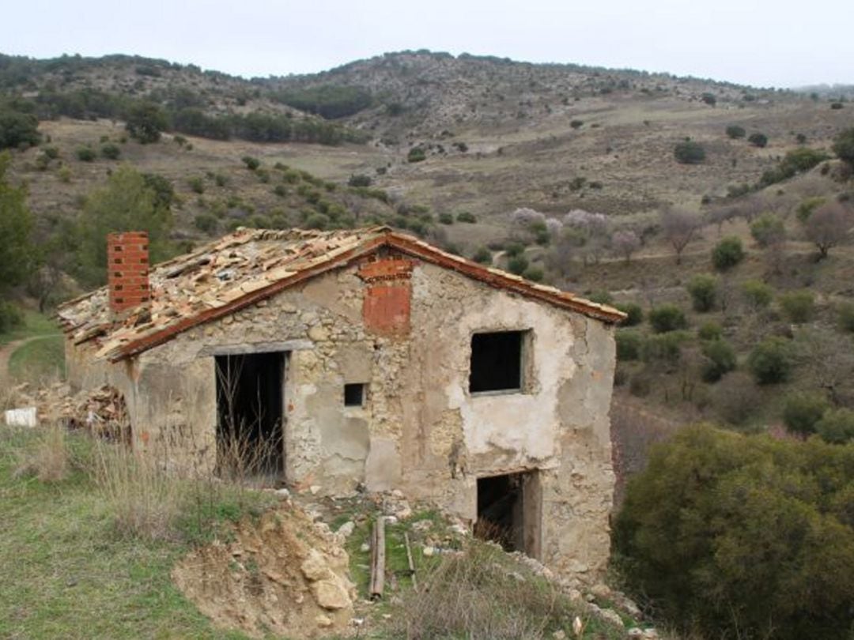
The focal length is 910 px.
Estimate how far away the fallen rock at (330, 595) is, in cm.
641.4
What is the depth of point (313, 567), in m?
6.582
